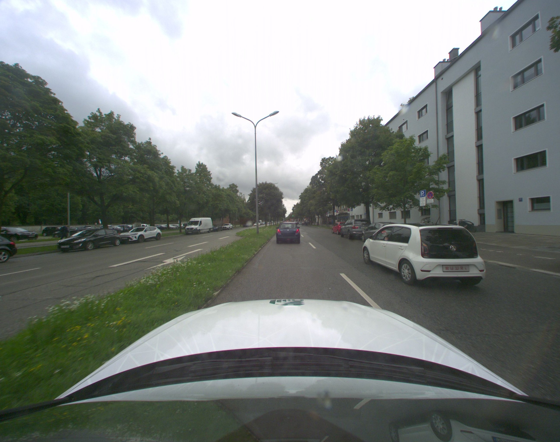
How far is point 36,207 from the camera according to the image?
140 feet

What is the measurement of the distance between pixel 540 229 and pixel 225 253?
19.3 metres

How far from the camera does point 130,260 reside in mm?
9036

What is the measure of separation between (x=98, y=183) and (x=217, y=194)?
1202 inches

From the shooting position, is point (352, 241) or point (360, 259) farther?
point (352, 241)

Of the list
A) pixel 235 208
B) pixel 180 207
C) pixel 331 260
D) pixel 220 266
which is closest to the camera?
pixel 220 266

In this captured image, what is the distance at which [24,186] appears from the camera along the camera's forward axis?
15788 mm

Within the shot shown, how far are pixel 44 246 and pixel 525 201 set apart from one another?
3420 centimetres

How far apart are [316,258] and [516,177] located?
16736 millimetres

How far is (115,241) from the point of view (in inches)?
659

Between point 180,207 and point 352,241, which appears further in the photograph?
point 180,207

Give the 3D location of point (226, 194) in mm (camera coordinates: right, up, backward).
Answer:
(-14553, 6227, -52969)

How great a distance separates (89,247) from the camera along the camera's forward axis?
14321mm

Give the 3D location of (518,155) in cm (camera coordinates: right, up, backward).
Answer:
(1626, 440, -1451)

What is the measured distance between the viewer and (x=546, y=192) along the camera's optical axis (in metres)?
13.1

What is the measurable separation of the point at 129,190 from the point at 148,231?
4.51 m

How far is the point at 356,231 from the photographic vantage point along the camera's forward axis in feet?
55.5

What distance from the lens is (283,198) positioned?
132 ft

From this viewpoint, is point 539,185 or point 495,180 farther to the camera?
point 495,180

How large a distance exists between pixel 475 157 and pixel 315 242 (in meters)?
16.2

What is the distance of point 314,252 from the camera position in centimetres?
1020

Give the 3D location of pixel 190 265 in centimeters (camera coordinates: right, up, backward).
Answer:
(-238, -117, -536)

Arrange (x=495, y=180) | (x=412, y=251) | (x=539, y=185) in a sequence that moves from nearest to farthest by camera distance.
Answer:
(x=412, y=251), (x=539, y=185), (x=495, y=180)
